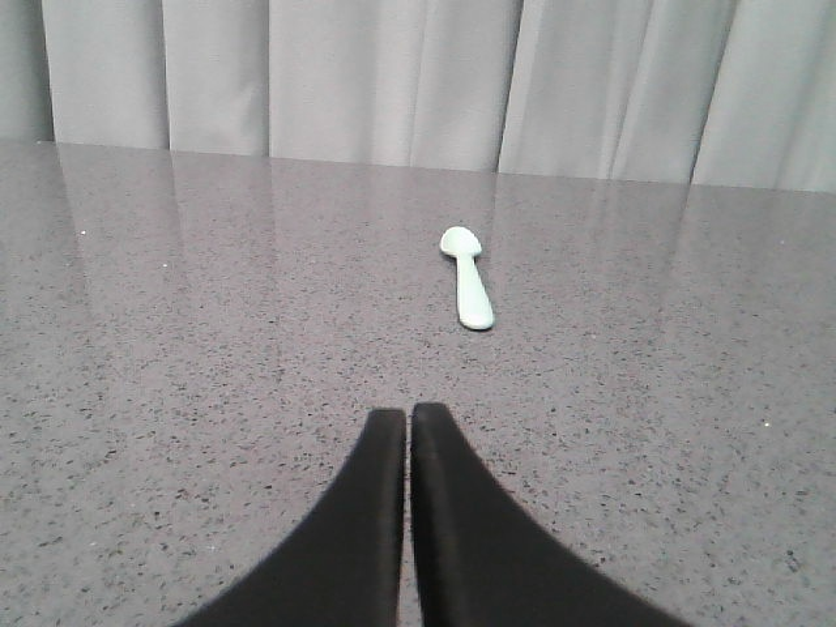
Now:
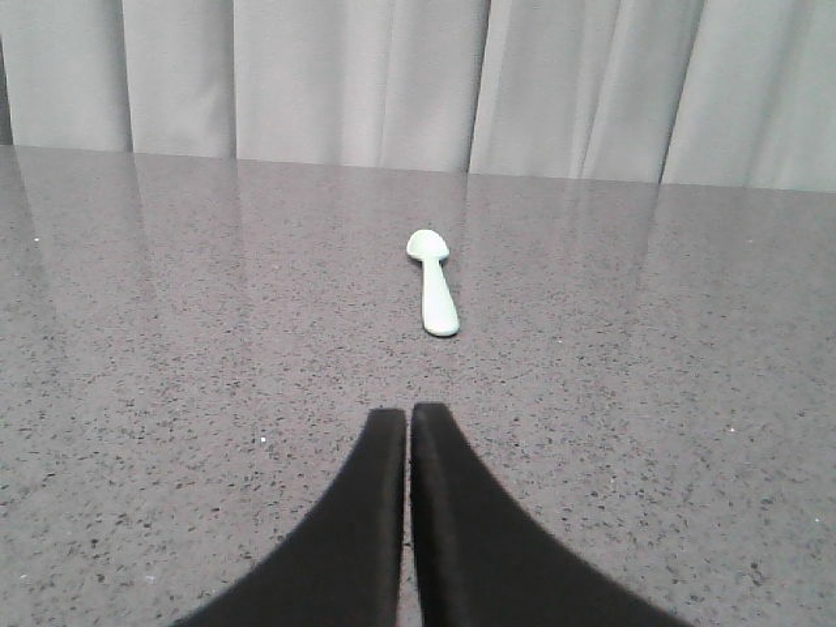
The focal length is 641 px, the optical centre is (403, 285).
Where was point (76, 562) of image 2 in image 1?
[141, 532]
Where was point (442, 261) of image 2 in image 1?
[475, 258]
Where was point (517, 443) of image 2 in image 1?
[555, 432]
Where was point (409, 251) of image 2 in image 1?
[443, 247]
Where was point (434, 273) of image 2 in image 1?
[468, 269]
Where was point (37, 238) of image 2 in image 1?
[83, 231]
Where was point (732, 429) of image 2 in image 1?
[766, 423]
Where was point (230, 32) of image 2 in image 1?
[266, 32]
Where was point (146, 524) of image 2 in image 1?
[204, 499]
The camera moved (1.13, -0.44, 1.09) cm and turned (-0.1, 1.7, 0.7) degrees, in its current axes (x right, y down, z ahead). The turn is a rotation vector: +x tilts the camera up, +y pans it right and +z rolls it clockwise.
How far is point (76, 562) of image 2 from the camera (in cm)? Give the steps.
Match in image 1: (141, 532)
Lens distortion: small
With the camera's turn undone = (141, 532) rotated by (0.1, -1.7, -0.7) degrees = (122, 537)
Parallax in x = 122 - 76 = 46 px
Pixels from centre = 122 - 403 = -281 px
Depth = (focal length * move right - pixels from centre * move ahead) / parallax = (641 * 1.13 - (-281) * 1.09) / 46 = (724.33 - (-306.29)) / 46 = 1030.62 / 46 = 22.4 cm
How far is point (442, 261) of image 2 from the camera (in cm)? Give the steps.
Match in image 1: (475, 258)
Lens distortion: small
With the camera's turn undone = (475, 258) rotated by (0.1, -1.7, -0.7) degrees = (455, 256)
Parallax in x = 455 - 442 = 13 px
Pixels from centre = 455 - 403 = 52 px
Depth = (focal length * move right - pixels from centre * move ahead) / parallax = (641 * 1.13 - 52 * 1.09) / 13 = (724.33 - 56.68) / 13 = 667.65 / 13 = 51.4 cm
